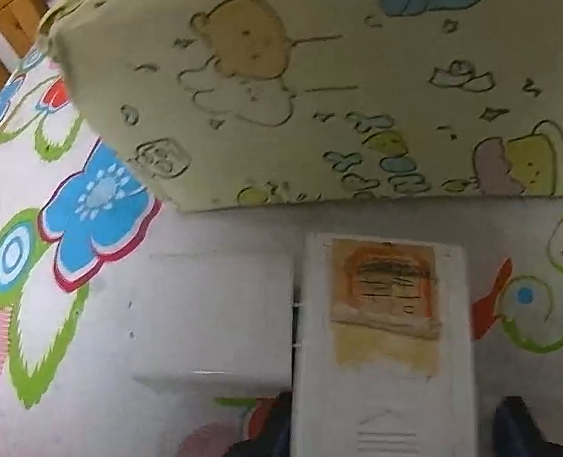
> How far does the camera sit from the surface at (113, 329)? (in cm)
16 centimeters.
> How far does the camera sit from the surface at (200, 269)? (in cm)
12 centimeters.
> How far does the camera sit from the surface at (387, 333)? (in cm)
10 centimeters.
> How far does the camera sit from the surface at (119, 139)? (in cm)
13 centimeters.
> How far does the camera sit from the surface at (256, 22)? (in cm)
9 centimeters.
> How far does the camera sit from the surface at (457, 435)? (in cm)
8 centimeters.
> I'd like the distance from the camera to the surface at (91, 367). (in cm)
16 centimeters.
